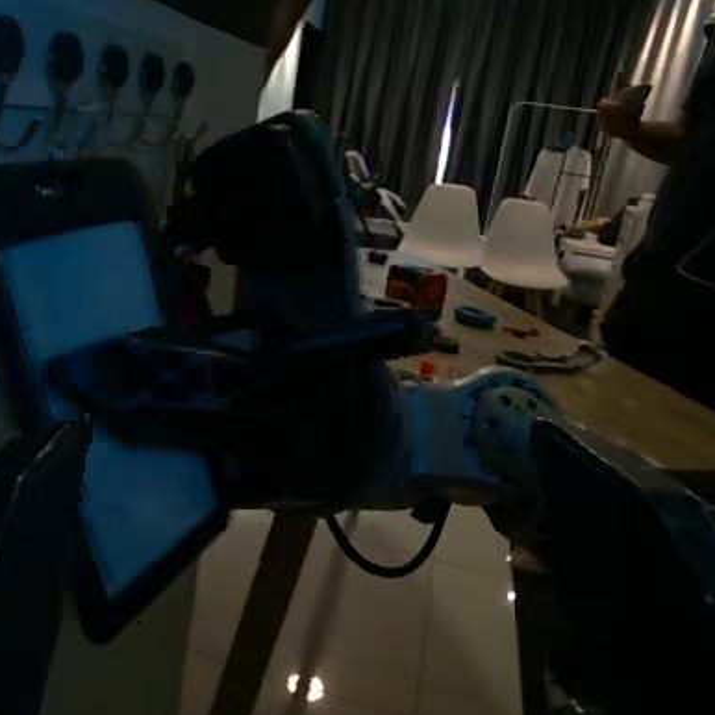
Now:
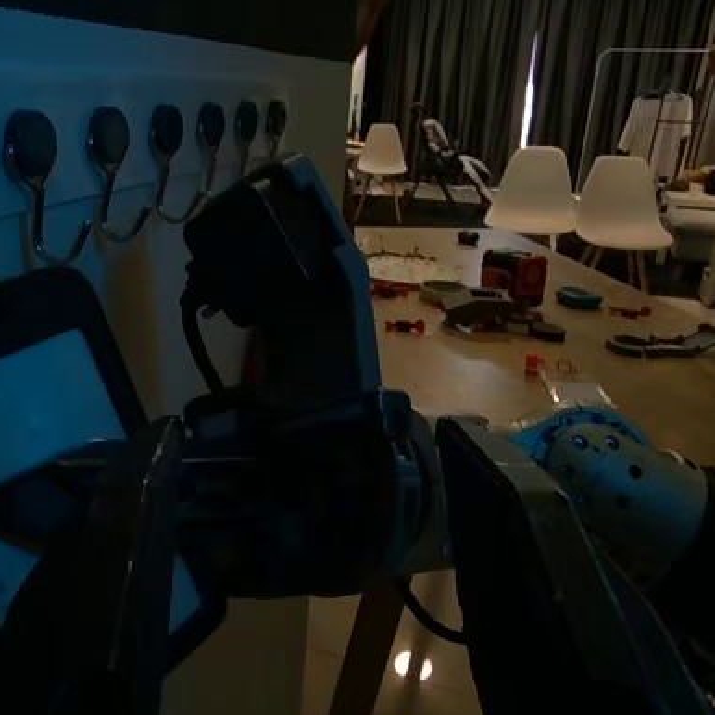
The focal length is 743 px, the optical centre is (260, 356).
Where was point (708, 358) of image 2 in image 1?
[586, 377]
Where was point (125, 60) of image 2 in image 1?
out of view
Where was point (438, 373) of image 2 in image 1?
hidden
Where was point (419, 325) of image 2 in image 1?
hidden
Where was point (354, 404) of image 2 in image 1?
moved
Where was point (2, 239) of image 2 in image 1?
out of view
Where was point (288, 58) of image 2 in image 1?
[199, 25]
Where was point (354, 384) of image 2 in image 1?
moved
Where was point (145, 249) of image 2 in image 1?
hidden
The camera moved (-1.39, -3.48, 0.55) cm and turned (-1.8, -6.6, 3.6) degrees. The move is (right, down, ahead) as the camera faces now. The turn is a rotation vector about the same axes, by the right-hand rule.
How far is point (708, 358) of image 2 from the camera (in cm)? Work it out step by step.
Match in image 1: (586, 377)
Lens distortion: small
Corrected for the turn = (586, 377) rotated by (1.8, 6.6, -3.6) degrees = (694, 330)
Parallax in y = 330 - 358 = -28 px
Pixels from centre = 330 - 356 = -26 px
Depth = (focal length * move down - pixels from centre * move ahead) / parallax = (743 * (-3.48) - (-26) * 0.55) / (-28) = (-2585.64 - (-14.3)) / (-28) = -2571.34 / (-28) = 91.8 cm
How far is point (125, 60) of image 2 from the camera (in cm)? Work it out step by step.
Match in image 1: out of view, so can't triangulate
Estimated depth: about 25.9 cm
